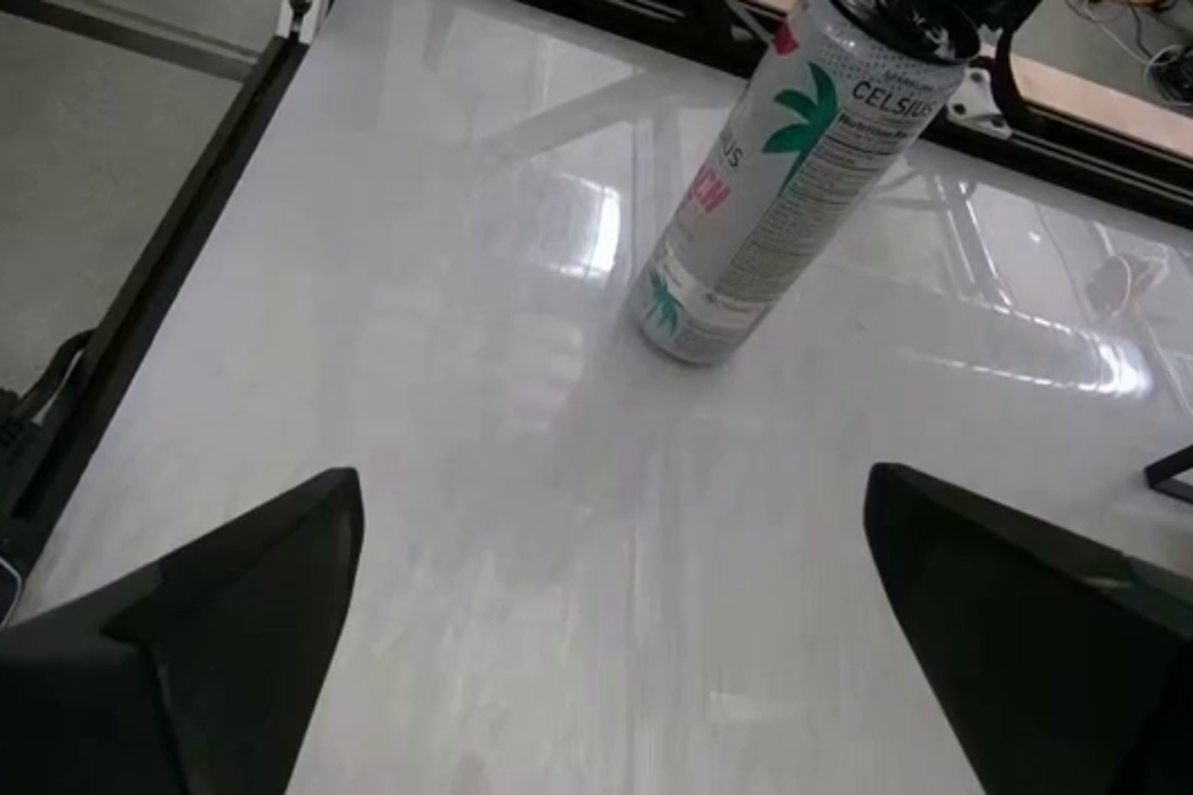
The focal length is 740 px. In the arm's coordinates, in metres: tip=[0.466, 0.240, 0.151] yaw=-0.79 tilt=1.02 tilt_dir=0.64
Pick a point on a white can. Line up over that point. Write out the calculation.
White can: pixel (773, 178)
Where the gripper would land: (469, 735)
Offset right in the image ~ 0.077 m
Offset up in the image ~ 0.153 m
Image right, in the arm's axes = (cos(yaw), sin(yaw)) = (cos(-0.79), sin(-0.79)) = (0.704, -0.710)
Image up, in the arm's axes = (-sin(yaw), cos(yaw)) = (0.710, 0.704)
Move = offset right * image right + offset up * image up = 0.077 * (0.704, -0.710) + 0.153 * (0.710, 0.704) = (0.163, 0.053) m
New position = tip + move = (0.466, 0.240) + (0.163, 0.053) = (0.629, 0.293) m
Length of the move = sqrt(0.163**2 + 0.053**2) = 0.171 m
Lined up before the move (within 0.02 m)? 0.171 >= 0.02, so no
